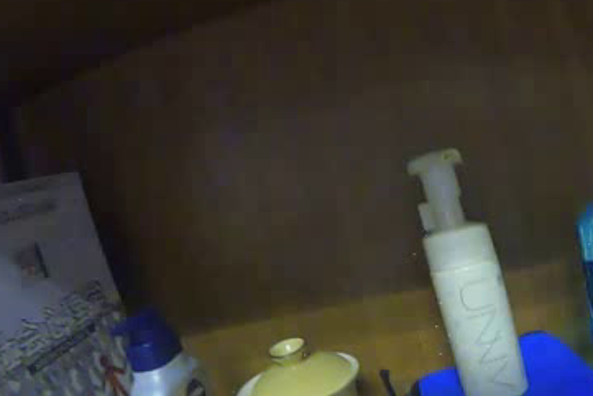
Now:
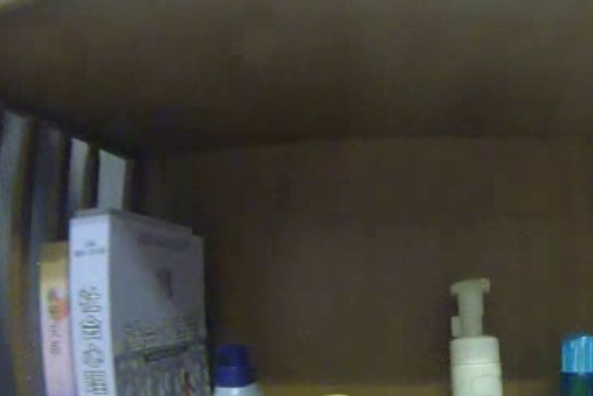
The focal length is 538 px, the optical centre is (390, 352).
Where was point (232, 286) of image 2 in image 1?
[141, 223]
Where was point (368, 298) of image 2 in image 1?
[308, 198]
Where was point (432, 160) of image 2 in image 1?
[346, 5]
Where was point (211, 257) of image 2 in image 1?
[100, 198]
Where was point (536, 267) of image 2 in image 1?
[521, 117]
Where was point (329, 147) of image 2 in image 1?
[207, 23]
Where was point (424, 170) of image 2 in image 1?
[338, 19]
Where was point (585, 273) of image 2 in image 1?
[589, 117]
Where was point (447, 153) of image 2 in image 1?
out of view
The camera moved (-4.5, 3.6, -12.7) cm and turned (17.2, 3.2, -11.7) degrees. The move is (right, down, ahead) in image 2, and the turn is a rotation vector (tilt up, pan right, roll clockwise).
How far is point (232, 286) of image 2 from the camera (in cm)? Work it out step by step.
Same point in image 1: (141, 223)
Lens distortion: too large to triangulate
Depth by eye ≈ 52.8 cm
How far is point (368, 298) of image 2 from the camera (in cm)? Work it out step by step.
Same point in image 1: (308, 198)
Lens distortion: too large to triangulate
Depth by eye ≈ 52.6 cm
